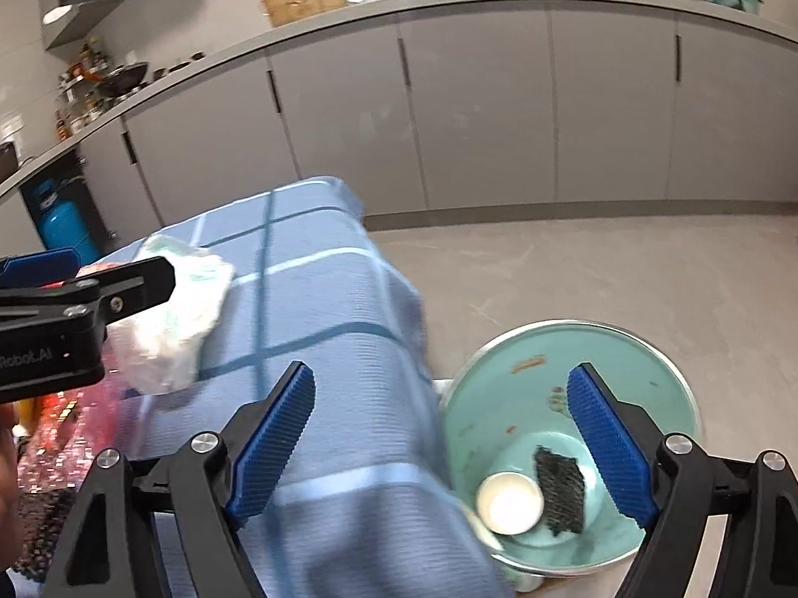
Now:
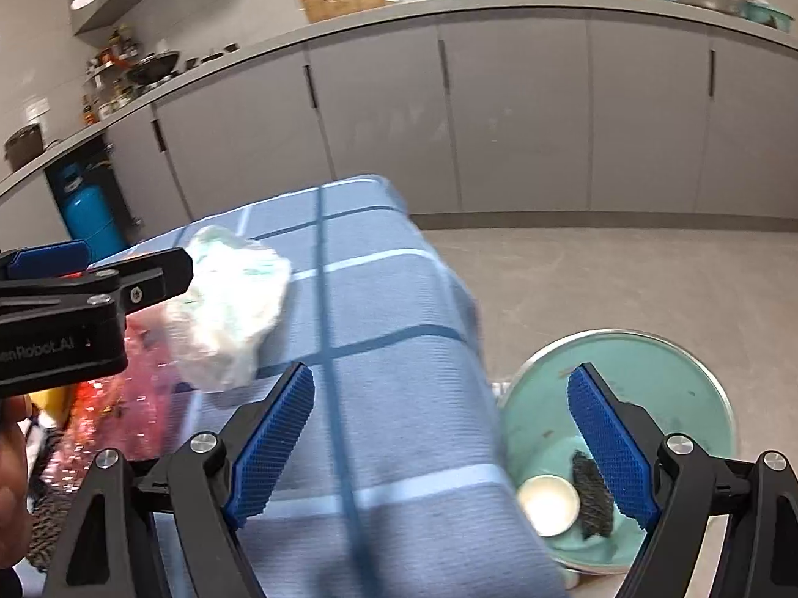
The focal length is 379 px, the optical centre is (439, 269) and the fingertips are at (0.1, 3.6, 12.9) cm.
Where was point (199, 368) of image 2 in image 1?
[143, 372]
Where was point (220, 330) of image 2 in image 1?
[159, 335]
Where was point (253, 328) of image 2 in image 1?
[191, 331]
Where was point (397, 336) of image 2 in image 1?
[324, 335]
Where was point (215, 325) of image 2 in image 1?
[155, 330]
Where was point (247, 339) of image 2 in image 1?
[184, 342]
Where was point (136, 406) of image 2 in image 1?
[89, 411]
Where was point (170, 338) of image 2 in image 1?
[115, 344]
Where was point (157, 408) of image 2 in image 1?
[109, 413]
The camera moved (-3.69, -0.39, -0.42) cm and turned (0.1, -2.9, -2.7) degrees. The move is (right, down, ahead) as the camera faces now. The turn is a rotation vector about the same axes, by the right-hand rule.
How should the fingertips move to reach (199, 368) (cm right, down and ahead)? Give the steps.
Match in image 1: (143, 372)
Lens distortion: too large to triangulate
Estimated depth ~ 19.5 cm
Right of the camera ~ -14.9 cm
Down from the camera ~ 6.2 cm
From the fingertips = (right, down, depth) - fingertips = (-14.9, 6.2, 19.5) - (0.1, 3.6, 12.9) = (-15.0, 2.6, 6.6) cm
Between the fingers? no
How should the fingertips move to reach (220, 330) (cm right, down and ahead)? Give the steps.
Match in image 1: (159, 335)
Lens distortion: too large to triangulate
Estimated depth ~ 20.8 cm
Right of the camera ~ -13.8 cm
Down from the camera ~ 3.9 cm
From the fingertips = (right, down, depth) - fingertips = (-13.8, 3.9, 20.8) - (0.1, 3.6, 12.9) = (-13.9, 0.3, 7.9) cm
Between the fingers? no
